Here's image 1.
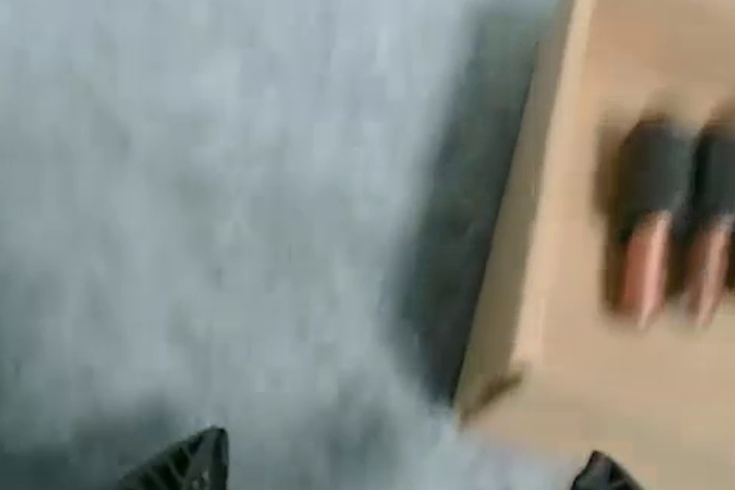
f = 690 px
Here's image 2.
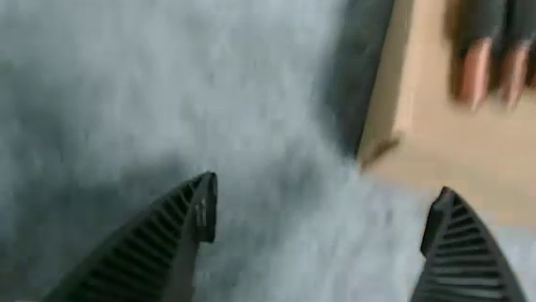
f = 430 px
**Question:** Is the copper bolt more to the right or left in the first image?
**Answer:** right

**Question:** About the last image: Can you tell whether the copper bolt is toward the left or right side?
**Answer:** right

